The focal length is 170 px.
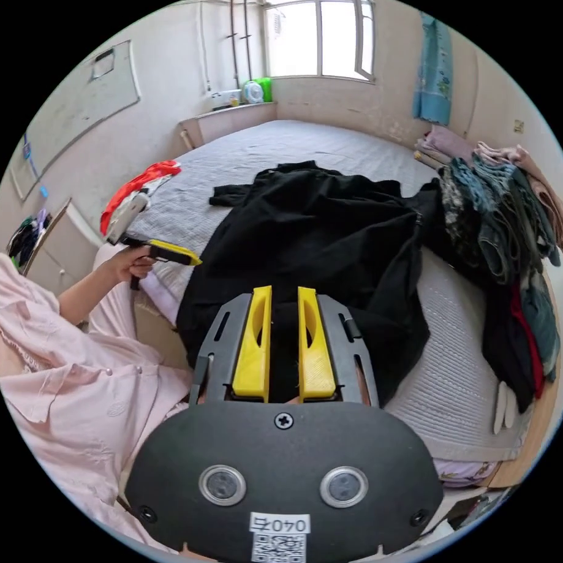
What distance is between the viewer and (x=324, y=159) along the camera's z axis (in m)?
0.709

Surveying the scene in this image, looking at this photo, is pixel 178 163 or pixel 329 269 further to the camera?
pixel 178 163

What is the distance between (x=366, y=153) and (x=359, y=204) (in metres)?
0.791

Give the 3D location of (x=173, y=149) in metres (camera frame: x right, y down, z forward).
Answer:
(-1.016, -1.234, 1.130)

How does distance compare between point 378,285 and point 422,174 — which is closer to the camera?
point 378,285

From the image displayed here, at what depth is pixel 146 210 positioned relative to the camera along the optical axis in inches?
21.43

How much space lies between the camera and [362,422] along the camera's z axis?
0.040 metres

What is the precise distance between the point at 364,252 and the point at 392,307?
119 mm

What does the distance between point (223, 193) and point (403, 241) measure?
1.746 ft

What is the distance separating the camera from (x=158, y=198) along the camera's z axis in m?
0.594

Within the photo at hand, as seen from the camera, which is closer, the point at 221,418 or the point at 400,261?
the point at 221,418

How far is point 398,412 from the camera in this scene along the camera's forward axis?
0.195m

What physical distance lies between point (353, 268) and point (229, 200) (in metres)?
0.420

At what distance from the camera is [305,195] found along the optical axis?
0.423 meters

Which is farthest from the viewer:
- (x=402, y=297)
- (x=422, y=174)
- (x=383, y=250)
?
(x=422, y=174)

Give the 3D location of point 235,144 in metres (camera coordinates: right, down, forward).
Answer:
(-0.318, -0.930, 0.935)

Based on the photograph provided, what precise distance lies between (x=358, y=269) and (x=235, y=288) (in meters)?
0.224

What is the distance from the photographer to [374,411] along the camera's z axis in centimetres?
4.2

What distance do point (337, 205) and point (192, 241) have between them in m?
0.389

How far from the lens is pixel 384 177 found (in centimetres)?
61.6

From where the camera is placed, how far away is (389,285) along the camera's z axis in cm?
24.5

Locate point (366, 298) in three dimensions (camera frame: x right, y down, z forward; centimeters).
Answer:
(14.2, 2.8, 26.4)

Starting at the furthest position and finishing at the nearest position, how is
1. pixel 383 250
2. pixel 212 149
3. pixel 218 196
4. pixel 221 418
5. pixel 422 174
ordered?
pixel 212 149 → pixel 422 174 → pixel 218 196 → pixel 383 250 → pixel 221 418
